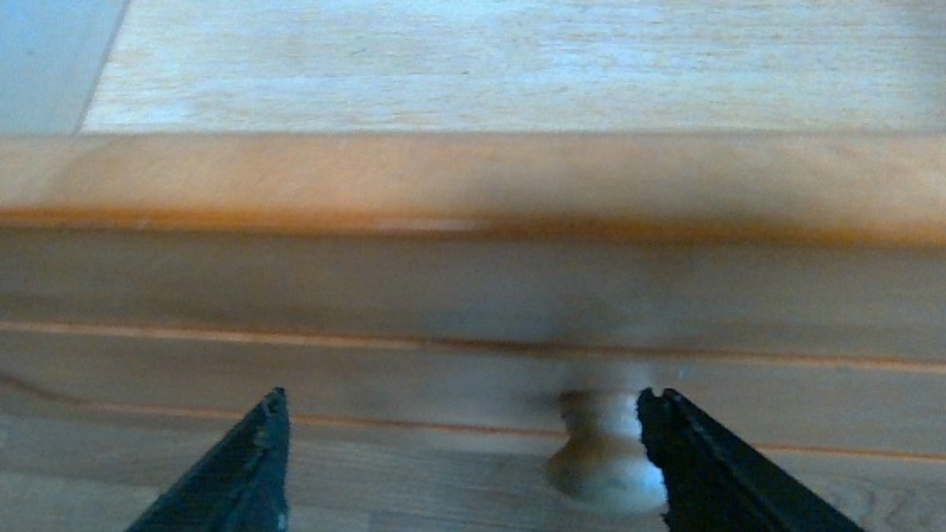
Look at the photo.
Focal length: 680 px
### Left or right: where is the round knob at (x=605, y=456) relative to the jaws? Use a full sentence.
From the hand's current position, the round knob at (x=605, y=456) is to the right.

